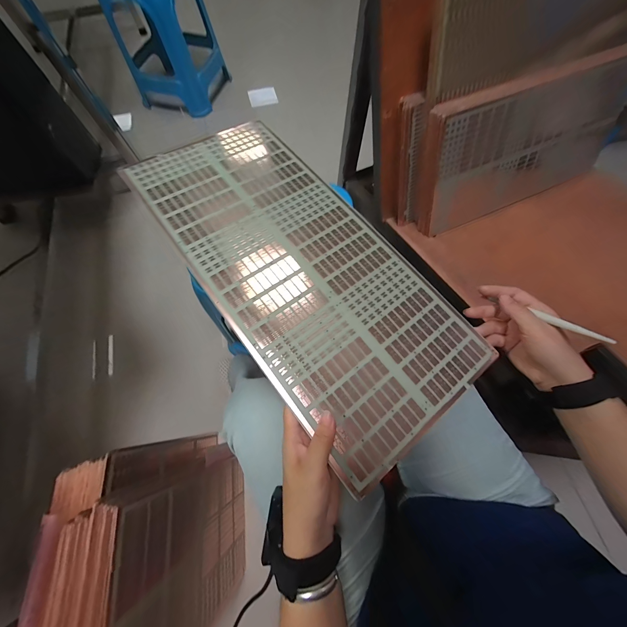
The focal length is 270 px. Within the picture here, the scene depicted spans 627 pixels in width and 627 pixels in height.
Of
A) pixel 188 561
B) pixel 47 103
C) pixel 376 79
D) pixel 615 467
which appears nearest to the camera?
pixel 615 467

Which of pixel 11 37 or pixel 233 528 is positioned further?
pixel 11 37

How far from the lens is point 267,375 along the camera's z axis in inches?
11.49

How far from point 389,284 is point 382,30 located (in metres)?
0.450

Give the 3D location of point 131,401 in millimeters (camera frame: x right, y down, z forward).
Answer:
(-580, 280, 849)

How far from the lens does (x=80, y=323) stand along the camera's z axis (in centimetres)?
83.8

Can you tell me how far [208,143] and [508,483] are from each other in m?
0.659

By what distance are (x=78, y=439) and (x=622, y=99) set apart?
1.658m

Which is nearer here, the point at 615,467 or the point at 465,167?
the point at 615,467

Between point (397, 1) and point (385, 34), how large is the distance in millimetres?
38

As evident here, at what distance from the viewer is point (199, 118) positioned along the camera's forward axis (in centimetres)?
123.6

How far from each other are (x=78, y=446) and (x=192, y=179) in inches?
31.42

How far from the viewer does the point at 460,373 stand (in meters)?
0.318

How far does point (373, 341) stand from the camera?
1.053ft

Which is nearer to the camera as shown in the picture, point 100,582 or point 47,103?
point 100,582

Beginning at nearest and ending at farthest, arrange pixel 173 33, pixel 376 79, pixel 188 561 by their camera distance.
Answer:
1. pixel 188 561
2. pixel 376 79
3. pixel 173 33

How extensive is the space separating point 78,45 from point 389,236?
1.834m

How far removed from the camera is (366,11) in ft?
1.522

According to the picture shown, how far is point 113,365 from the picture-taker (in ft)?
2.808

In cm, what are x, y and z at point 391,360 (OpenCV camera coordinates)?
(9.2, 5.5, 31.5)

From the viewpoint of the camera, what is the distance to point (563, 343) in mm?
304

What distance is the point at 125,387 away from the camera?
856mm

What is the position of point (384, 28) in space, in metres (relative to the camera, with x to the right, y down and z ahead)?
(0.119, -0.479, 0.446)
